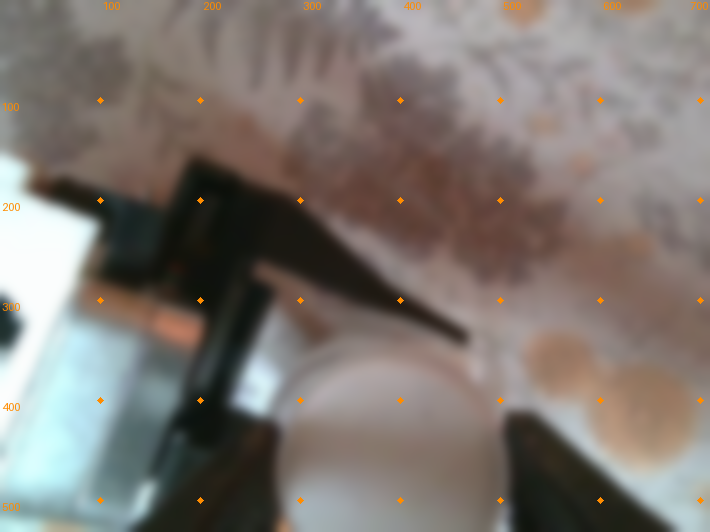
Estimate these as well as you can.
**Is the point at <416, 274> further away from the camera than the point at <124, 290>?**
Yep.

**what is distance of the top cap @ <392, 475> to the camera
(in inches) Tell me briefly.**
Close to 3.8 in.

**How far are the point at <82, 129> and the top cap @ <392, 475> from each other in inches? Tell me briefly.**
approx 12.0 in

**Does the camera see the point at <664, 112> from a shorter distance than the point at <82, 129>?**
Yep.

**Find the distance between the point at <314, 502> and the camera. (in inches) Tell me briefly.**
3.8 in, roughly.

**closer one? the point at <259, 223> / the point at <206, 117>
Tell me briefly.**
Closer: the point at <259, 223>

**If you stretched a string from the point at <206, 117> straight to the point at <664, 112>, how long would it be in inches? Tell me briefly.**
roughly 9.6 in

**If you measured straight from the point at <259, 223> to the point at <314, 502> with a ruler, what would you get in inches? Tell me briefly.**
They're about 3.6 in apart.

